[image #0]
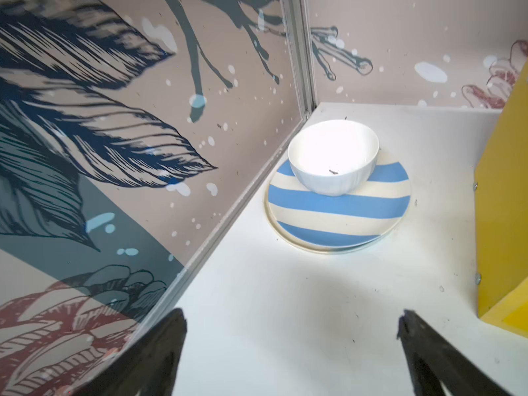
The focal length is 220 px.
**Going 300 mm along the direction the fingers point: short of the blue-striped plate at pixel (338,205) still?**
Nope.

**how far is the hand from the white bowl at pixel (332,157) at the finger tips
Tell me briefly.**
Around 278 mm, I'd say.

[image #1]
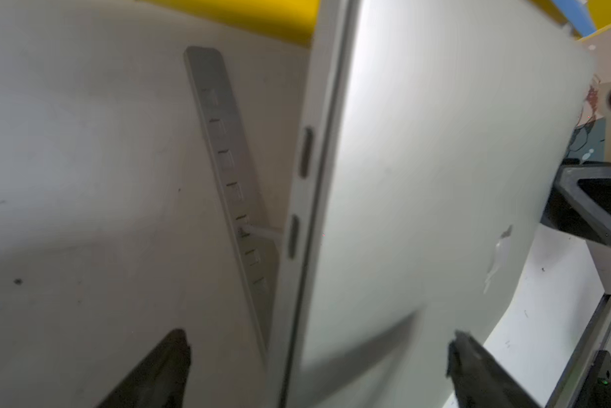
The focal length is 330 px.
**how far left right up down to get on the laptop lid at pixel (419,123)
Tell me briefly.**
Just 19 mm to the right and 63 mm up.

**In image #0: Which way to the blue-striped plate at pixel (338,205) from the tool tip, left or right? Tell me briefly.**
Right, judging by the image.

